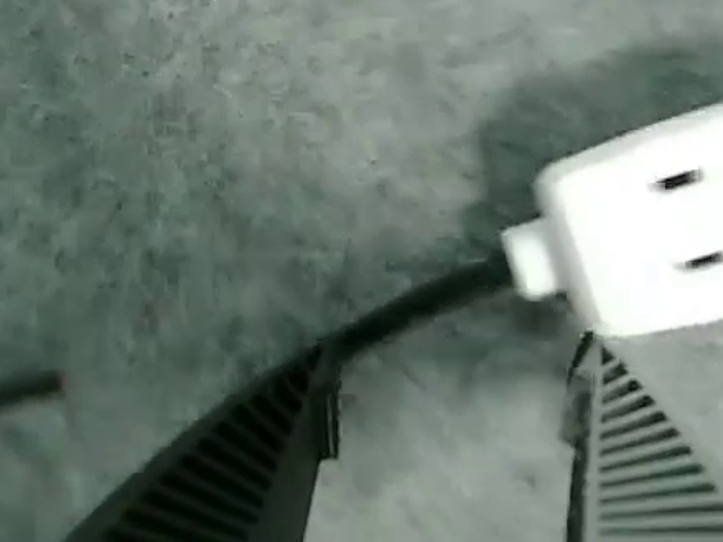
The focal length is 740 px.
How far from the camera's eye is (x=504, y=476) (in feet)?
0.503

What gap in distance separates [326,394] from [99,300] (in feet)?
0.314

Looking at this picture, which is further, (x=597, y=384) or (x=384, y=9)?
(x=384, y=9)

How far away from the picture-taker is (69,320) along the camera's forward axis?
19.9 cm

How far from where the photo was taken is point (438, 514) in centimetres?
16.0

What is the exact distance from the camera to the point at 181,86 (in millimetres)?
181

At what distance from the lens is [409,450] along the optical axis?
0.533 ft

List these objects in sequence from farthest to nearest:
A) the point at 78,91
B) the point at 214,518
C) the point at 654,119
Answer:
the point at 78,91 → the point at 654,119 → the point at 214,518

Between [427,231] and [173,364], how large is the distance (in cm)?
7.5

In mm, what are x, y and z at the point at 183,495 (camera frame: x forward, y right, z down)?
(95, -22, 28)

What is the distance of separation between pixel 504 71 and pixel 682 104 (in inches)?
1.35

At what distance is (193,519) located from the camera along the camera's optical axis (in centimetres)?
9.2

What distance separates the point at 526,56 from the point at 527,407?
7.0cm

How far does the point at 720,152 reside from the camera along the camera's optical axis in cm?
11.4

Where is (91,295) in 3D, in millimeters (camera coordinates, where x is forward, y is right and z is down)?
(196, -70, 6)

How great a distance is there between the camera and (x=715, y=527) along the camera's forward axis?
86 millimetres

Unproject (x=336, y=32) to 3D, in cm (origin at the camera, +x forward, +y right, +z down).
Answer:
(16.3, -0.5, -5.2)

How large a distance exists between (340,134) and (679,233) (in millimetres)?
77

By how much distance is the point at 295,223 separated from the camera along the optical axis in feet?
0.560

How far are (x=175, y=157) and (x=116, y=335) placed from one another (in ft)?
0.161

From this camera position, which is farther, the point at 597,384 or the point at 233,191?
the point at 233,191

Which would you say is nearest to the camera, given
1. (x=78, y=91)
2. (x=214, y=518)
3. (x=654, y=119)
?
(x=214, y=518)

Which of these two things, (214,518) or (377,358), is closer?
(214,518)
